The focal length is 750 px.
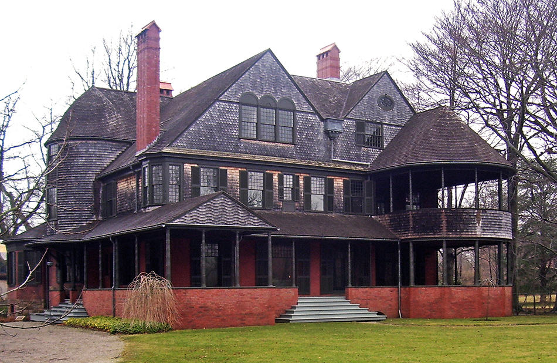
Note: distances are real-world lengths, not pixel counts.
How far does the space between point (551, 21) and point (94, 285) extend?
23339mm

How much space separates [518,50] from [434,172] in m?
6.41

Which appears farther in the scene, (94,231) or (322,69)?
(322,69)

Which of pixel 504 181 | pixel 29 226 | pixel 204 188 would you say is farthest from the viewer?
pixel 29 226

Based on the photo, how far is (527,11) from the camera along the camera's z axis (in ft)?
105

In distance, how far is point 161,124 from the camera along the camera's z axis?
3394 cm

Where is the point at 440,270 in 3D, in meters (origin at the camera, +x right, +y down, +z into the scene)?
(11.96, 6.58, 55.41)

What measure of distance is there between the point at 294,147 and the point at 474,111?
9794 mm

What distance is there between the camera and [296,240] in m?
31.4

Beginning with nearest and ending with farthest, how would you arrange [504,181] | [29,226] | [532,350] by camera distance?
1. [532,350]
2. [504,181]
3. [29,226]

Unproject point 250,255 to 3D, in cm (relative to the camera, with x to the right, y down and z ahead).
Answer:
(-114, 303, 3056)

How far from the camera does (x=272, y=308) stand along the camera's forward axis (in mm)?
27359

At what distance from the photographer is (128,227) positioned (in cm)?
2833

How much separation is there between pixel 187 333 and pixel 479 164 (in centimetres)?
1454

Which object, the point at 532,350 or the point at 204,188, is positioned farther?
the point at 204,188

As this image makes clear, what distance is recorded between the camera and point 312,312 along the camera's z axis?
28266mm

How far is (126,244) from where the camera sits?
105 feet

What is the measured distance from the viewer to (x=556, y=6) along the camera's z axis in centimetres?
3116

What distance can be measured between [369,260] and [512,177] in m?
7.28

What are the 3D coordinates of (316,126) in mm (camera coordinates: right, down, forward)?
(1709, -2478, 33812)

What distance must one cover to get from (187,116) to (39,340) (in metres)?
12.4

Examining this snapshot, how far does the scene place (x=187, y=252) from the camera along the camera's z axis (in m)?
29.0

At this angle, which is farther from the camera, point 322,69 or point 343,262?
point 322,69
